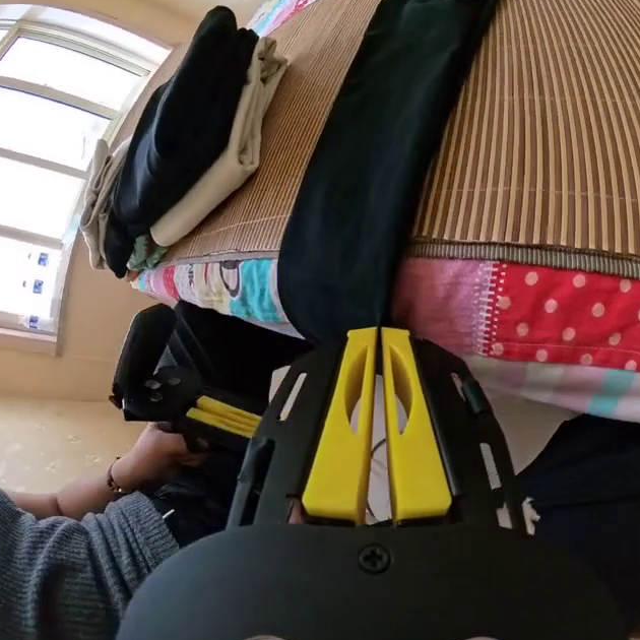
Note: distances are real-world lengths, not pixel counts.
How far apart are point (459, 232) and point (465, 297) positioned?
0.131 ft

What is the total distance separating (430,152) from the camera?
174 millimetres

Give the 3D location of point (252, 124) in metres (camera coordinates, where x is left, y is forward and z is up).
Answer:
(0.111, 0.367, 0.286)

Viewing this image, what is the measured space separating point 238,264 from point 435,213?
0.801 ft

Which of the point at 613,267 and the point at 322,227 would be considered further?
the point at 322,227

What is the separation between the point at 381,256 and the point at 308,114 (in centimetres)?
27.6

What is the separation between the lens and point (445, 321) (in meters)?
0.167

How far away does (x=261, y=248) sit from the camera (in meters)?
0.306

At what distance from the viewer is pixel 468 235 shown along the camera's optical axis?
14.8 centimetres

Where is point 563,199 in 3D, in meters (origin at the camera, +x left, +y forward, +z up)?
(-0.131, 0.112, 0.072)

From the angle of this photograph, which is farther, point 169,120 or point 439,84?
point 169,120

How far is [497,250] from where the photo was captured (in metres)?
0.135

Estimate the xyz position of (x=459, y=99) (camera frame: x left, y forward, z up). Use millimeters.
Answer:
(-102, 172, 183)

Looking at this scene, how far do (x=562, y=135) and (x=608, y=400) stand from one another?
0.560 feet

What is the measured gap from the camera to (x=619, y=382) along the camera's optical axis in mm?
94

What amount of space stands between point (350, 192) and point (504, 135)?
4.86 inches

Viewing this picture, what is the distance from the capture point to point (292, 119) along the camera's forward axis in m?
0.342

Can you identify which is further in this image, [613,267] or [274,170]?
[274,170]

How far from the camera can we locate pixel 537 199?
0.122 meters

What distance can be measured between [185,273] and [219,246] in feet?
0.436

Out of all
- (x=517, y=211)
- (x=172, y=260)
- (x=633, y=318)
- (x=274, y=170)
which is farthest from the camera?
(x=172, y=260)

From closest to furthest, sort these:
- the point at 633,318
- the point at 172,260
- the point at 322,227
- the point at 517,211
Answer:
the point at 633,318 < the point at 517,211 < the point at 322,227 < the point at 172,260

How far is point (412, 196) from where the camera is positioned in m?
0.171
